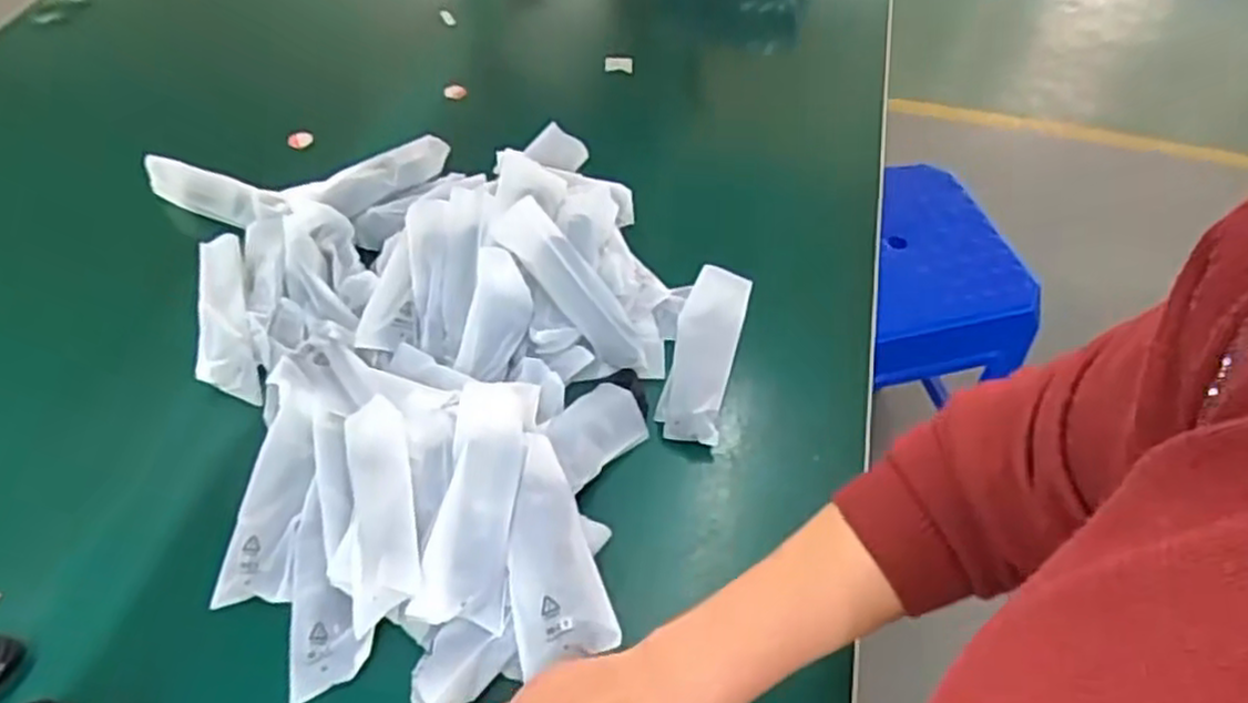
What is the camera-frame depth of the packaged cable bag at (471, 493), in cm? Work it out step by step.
Opposite edges: (486, 382), (445, 623)
Real size across the view ≈ 15.5 cm
Size in pixels = √((486 − 445)² + (623 − 382)²) = 244 px
Focal length ≈ 810 px
Distance = focal length × real size / size in pixels = 810 × 15.5 / 244 = 51.5 cm
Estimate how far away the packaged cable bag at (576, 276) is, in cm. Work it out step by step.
Opposite edges: (507, 209), (656, 377)
Real size across the view ≈ 17.3 cm
Size in pixels = √((656 − 507)² + (377 − 209)²) = 225 px
Distance = focal length × real size / size in pixels = 810 × 17.3 / 225 = 62.3 cm
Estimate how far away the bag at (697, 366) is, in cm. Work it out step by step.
Opposite edges: (720, 267), (682, 442)
Real size across the view ≈ 14.1 cm
Size in pixels = √((720 − 682)² + (442 − 267)²) = 179 px
Distance = focal length × real size / size in pixels = 810 × 14.1 / 179 = 63.8 cm
